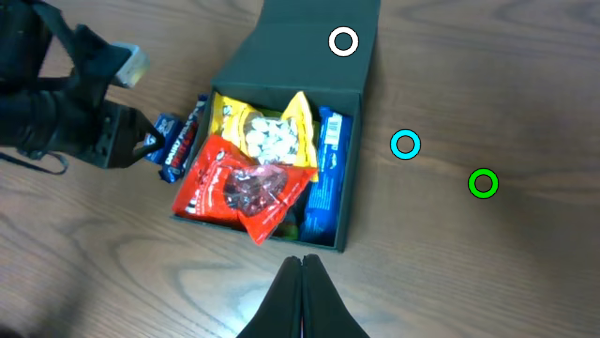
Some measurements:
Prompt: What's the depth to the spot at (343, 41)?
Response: 44 cm

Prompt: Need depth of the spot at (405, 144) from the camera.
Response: 41 cm

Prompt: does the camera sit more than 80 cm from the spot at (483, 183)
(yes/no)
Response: no

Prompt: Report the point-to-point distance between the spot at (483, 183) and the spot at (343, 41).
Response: 27 cm

